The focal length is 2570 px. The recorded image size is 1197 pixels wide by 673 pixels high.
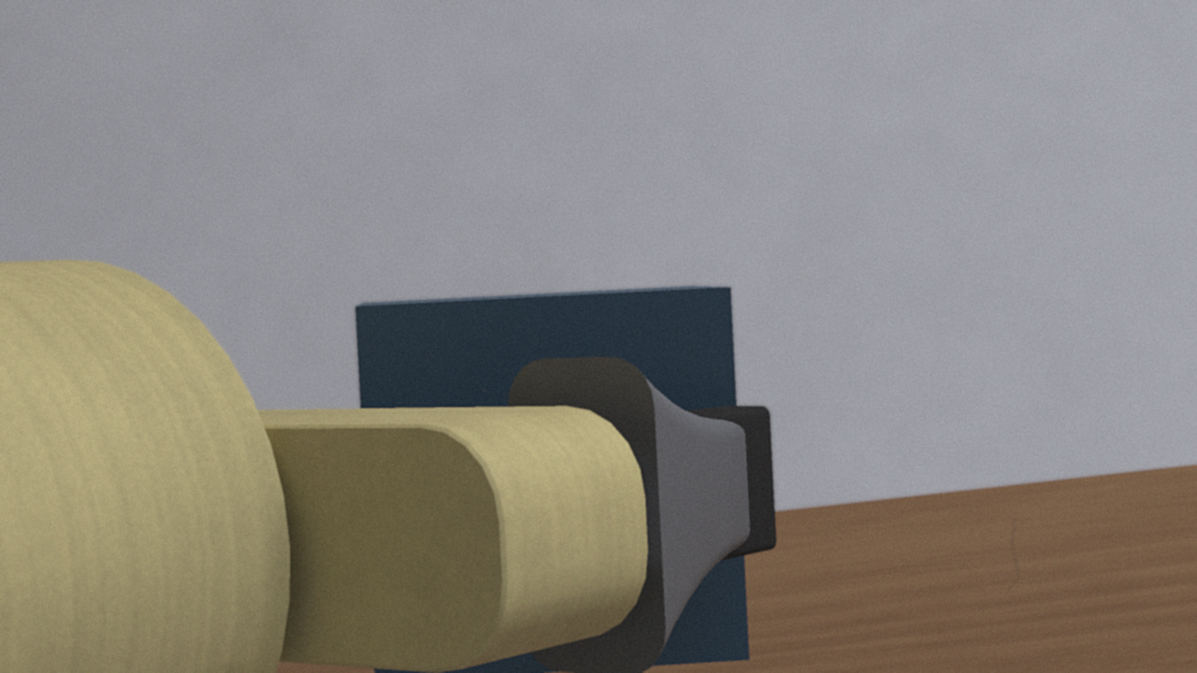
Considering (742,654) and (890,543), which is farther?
(890,543)

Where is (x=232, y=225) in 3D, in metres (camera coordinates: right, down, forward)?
(-0.190, -0.057, 1.330)

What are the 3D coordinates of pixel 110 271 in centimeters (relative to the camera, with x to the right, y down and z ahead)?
(-5.9, -0.8, 31.2)

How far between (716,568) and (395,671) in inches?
1.92

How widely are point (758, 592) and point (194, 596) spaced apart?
0.822ft

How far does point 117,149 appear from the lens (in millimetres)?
1350

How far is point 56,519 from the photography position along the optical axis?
0.273 meters

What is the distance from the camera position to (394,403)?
369 mm

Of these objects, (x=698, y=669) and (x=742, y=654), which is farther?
(x=698, y=669)

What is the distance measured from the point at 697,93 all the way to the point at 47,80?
346mm

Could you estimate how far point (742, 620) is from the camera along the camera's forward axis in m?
0.373

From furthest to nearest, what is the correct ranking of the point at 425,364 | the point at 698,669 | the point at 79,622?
1. the point at 698,669
2. the point at 425,364
3. the point at 79,622

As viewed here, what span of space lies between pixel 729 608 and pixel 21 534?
13.3 cm

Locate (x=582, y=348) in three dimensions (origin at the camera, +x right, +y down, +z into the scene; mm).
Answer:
(-2, 2, 371)

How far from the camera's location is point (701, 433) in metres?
0.336

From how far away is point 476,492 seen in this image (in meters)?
0.287

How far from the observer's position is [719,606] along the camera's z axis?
373 mm

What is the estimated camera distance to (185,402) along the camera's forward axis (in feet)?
0.965

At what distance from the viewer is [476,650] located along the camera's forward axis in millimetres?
289

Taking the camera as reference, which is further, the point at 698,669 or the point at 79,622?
the point at 698,669

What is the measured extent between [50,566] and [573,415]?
6.8 centimetres

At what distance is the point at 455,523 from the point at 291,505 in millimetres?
25

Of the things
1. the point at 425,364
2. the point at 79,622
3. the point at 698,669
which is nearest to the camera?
the point at 79,622
